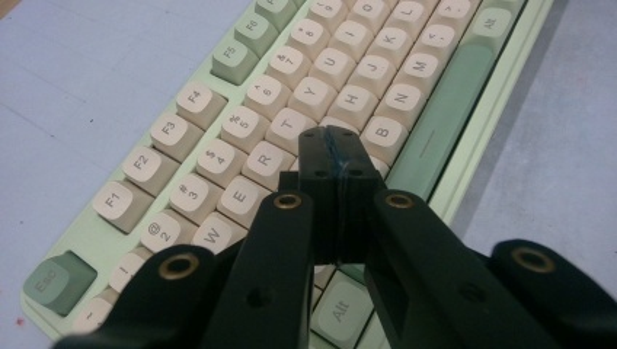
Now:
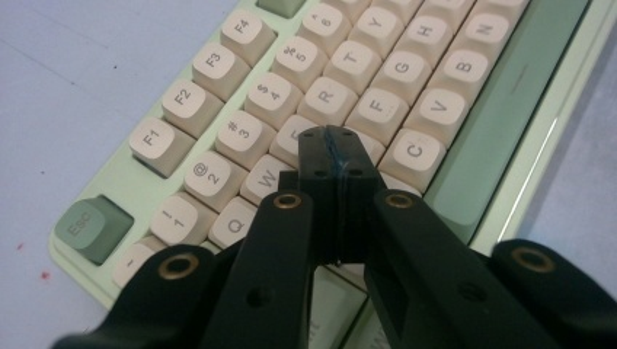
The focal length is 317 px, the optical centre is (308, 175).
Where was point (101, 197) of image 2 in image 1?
[68, 252]
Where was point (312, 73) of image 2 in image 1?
[254, 138]
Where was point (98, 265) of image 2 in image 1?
[63, 316]
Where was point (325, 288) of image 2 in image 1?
hidden
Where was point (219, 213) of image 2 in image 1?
hidden
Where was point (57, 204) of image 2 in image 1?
[33, 252]
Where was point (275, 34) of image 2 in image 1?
[226, 100]
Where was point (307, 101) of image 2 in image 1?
[249, 164]
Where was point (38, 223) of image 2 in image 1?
[15, 271]
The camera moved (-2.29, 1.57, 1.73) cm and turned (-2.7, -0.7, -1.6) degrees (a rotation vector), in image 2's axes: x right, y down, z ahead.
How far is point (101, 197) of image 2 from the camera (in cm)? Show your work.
In image 1: (68, 252)
Lens distortion: small
With the camera's turn undone = (68, 252) rotated by (2.7, 0.7, 1.6) degrees = (75, 229)
Shift in y = 229 − 197 = 32 px
Pixels from centre = 229 − 175 = 54 px
Depth = (focal length × move down − pixels from centre × move ahead) ÷ shift = (317 × 1.57 − 54 × 1.73) ÷ 32 = (497.69 − 93.42) ÷ 32 = 404.27 ÷ 32 = 12.6 cm
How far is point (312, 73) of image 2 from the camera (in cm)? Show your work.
In image 1: (254, 138)
Lens distortion: small
With the camera's turn undone = (254, 138) rotated by (2.7, 0.7, 1.6) degrees = (259, 121)
Shift in x = 259 − 312 = -53 px
Pixels from centre = 259 − 308 = -49 px
Depth = (focal length × move right − pixels from centre × move ahead) ÷ shift = (317 × (-2.29) − (-49) × 1.73) ÷ (-53) = (-725.93 − (-84.77)) ÷ (-53) = -641.16 ÷ (-53) = 12.1 cm
